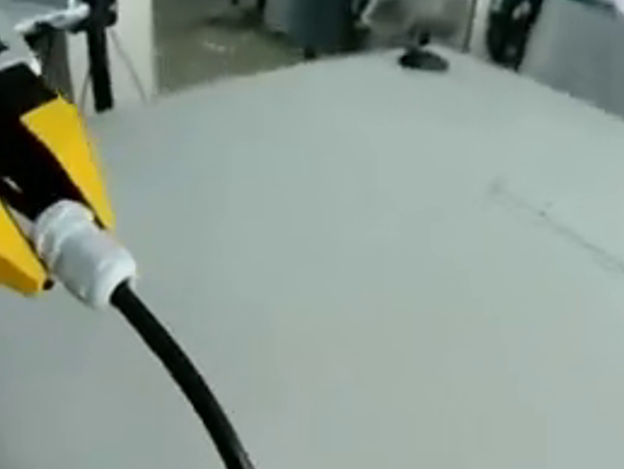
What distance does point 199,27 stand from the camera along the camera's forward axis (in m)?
4.16

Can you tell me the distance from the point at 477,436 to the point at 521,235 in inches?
10.19

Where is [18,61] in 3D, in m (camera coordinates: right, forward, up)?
(-0.104, 0.154, 0.064)

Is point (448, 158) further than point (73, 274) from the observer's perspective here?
Yes

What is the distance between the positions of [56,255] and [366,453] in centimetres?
21.1

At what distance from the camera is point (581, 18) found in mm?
970

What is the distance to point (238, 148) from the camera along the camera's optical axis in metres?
0.58

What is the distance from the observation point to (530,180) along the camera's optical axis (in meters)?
0.60

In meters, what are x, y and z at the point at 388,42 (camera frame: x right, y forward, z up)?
(0.543, 3.428, 1.370)

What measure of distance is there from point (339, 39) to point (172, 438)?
3694mm

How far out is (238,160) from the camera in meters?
0.55

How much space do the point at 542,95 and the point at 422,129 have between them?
0.46 meters

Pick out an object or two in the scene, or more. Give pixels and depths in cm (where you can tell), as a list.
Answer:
- gland (83, 262): 12.4 cm
- cable (226, 453)

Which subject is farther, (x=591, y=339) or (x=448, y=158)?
(x=448, y=158)

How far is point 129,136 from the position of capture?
0.59m

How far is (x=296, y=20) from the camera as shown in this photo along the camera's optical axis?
366.7 cm

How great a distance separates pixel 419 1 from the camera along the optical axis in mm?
3266

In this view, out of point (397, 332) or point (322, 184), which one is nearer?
point (397, 332)
